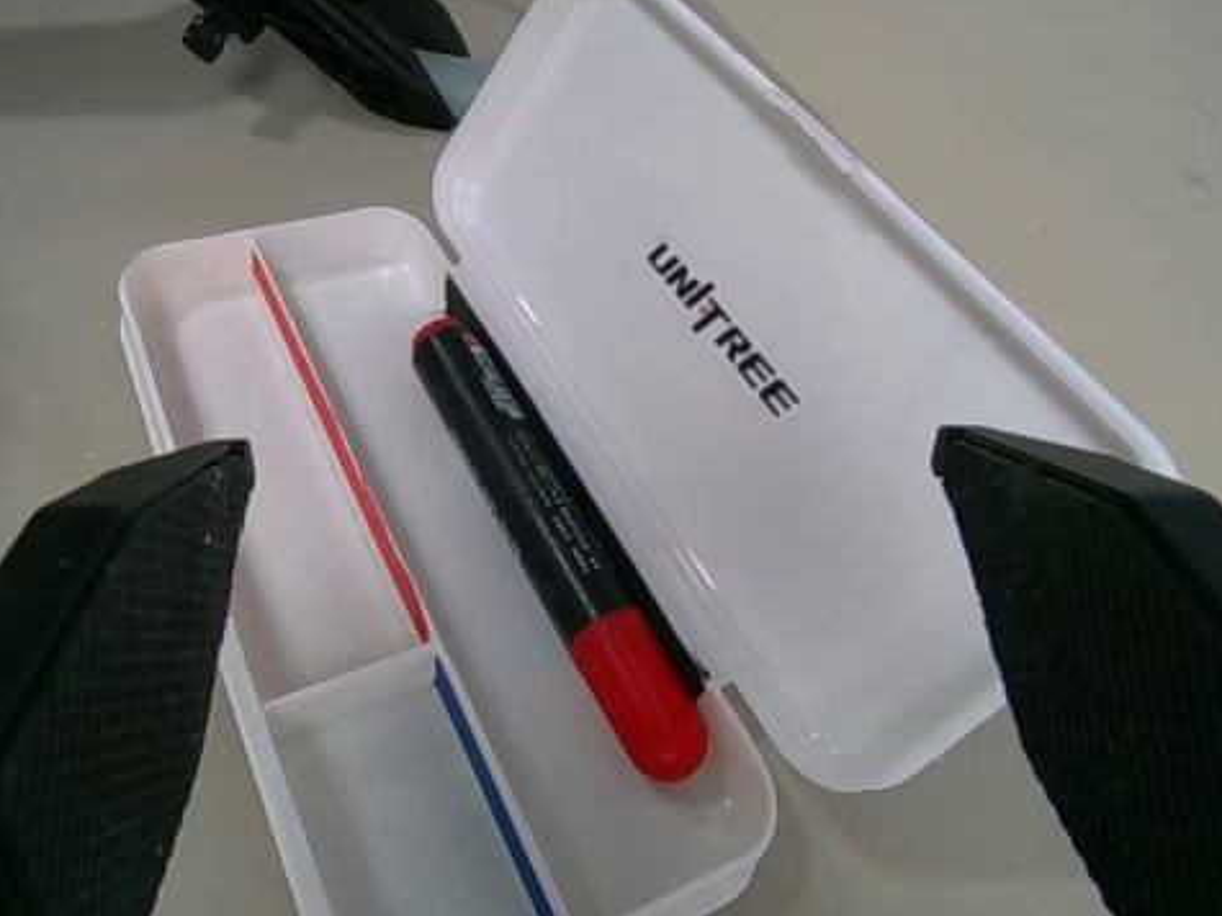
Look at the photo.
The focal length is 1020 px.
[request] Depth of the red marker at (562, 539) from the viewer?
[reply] 219 millimeters from the camera.
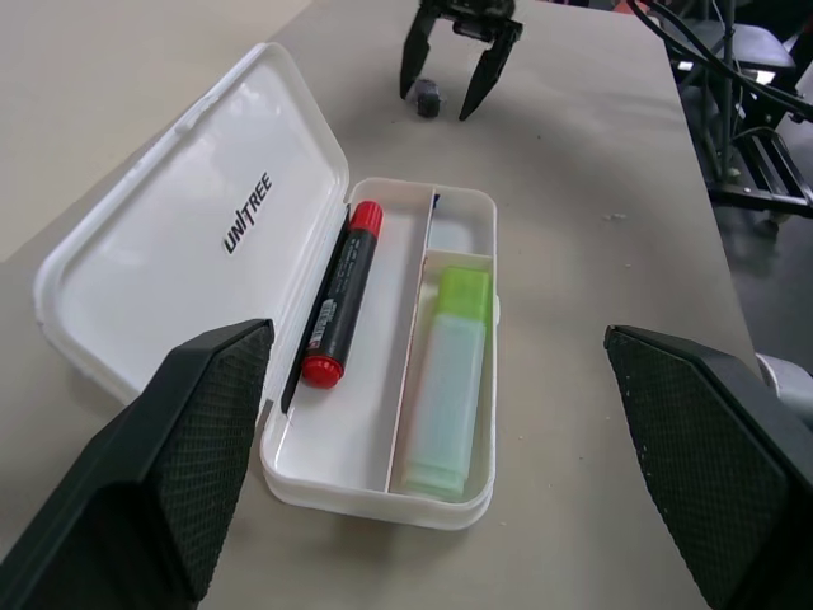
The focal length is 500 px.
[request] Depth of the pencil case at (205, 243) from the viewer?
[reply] 182 millimeters from the camera.
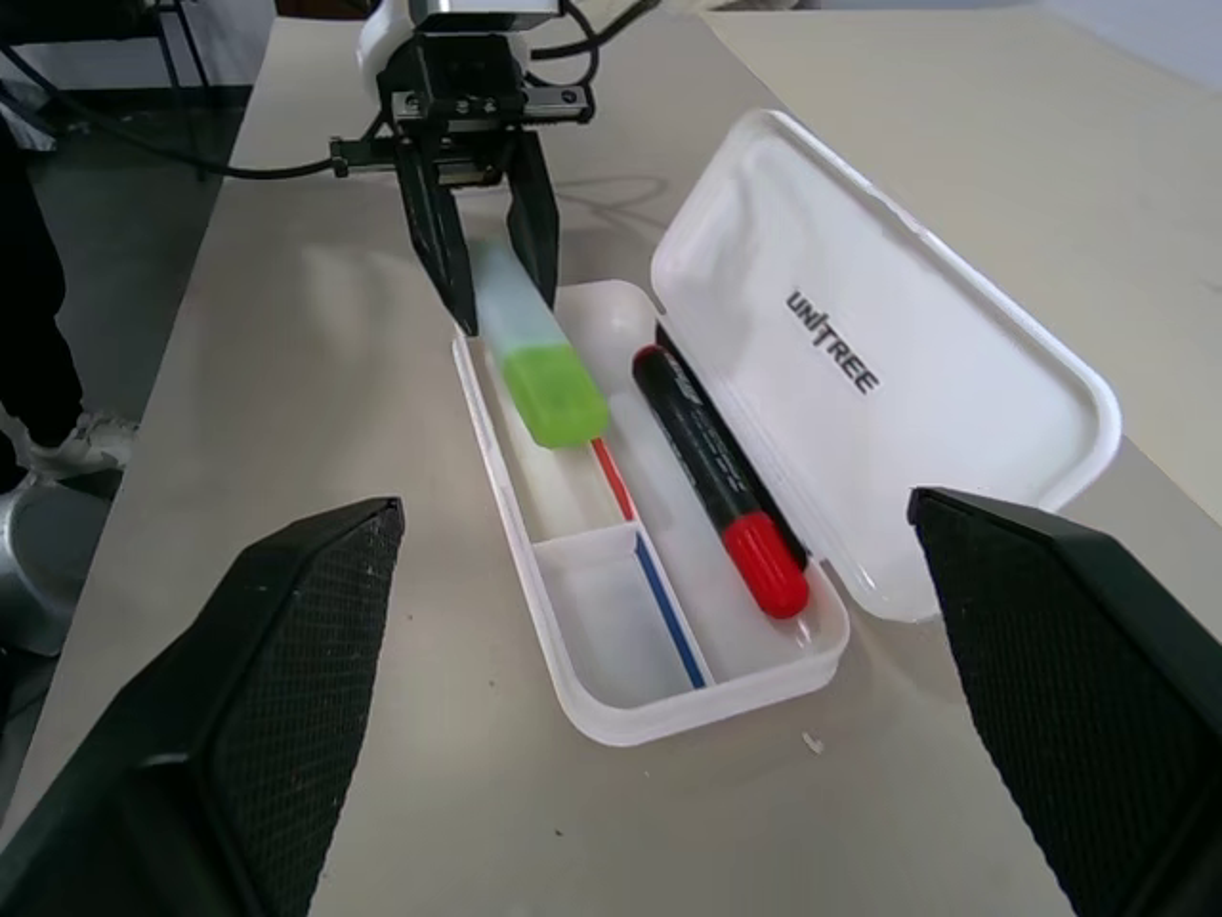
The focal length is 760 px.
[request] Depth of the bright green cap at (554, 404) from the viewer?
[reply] 260 millimeters from the camera.
